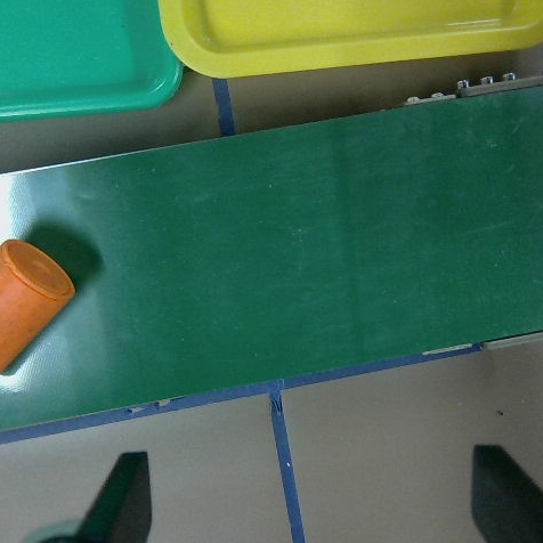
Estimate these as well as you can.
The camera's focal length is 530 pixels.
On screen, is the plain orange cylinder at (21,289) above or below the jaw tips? above
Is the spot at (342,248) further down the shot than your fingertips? no
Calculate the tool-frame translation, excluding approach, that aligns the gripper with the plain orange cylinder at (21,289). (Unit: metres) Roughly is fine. left by 0.14 metres, up by 0.03 metres
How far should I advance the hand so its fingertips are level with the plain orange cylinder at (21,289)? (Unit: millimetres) approx. 123 millimetres
